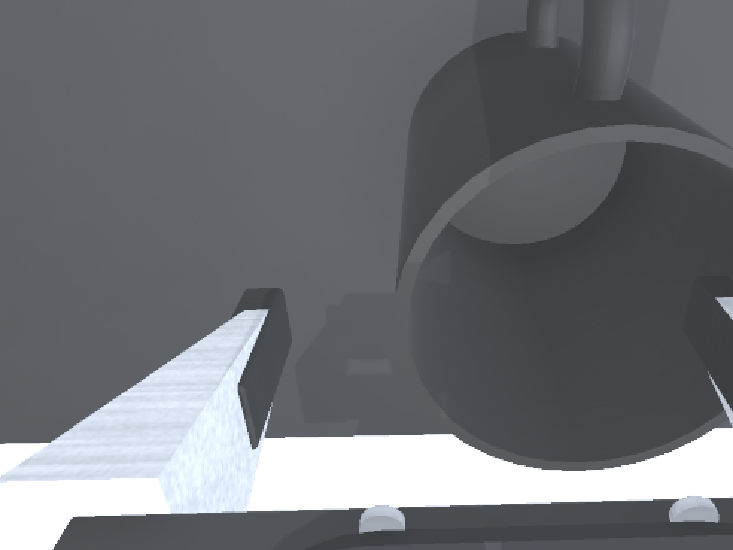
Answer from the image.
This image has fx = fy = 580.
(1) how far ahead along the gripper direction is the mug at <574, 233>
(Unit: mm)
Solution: Around 102 millimeters to go.
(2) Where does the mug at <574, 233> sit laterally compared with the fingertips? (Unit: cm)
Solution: I'd say 4.5 centimeters to the right.
